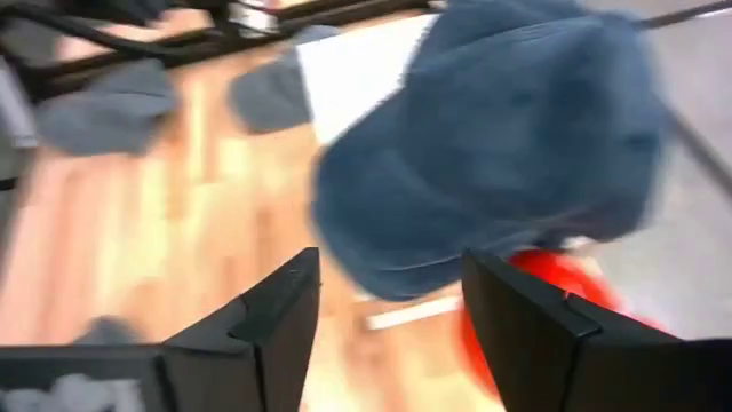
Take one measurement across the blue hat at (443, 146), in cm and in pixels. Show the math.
Actual size: about 20.5 cm
Edge pixels: (315, 185), (652, 85)
Apparent size = sqrt((652 - 315)^2 + (185 - 85)^2) = 352 px
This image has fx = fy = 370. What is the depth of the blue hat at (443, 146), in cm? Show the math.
Distance from the camera = focal length * actual size / apparent size = 370 * 20.5 / 352 = 21.5 cm
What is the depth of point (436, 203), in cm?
23.7
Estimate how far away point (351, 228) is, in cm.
25.6
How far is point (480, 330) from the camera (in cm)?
9.4
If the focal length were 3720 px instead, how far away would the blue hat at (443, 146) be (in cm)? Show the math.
Distance from the camera = focal length * actual size / apparent size = 3720 * 20.5 / 352 = 216.6 cm
